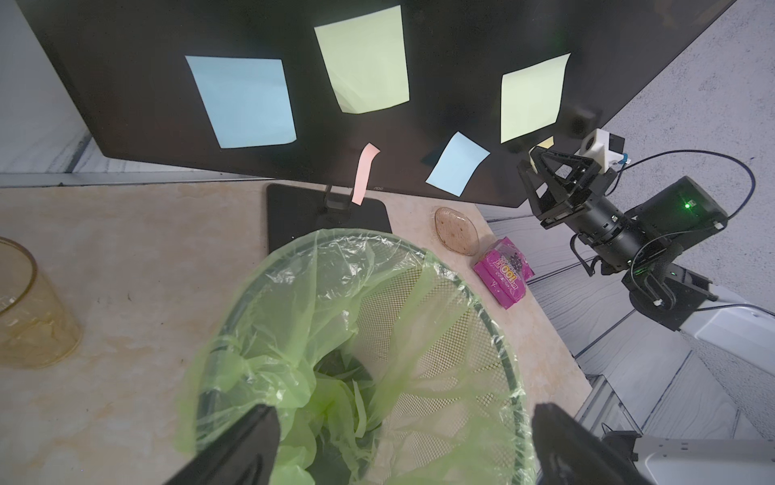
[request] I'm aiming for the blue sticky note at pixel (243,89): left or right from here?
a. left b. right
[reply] a
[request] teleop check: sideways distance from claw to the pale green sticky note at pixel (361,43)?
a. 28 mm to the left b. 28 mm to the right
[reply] a
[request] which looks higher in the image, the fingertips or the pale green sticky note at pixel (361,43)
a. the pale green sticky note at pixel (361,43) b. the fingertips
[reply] a
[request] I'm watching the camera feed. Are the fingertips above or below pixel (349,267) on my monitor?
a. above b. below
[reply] b
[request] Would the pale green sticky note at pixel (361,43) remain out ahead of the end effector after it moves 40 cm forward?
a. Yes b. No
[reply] b
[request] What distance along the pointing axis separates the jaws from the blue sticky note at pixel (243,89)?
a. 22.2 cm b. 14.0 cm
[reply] a
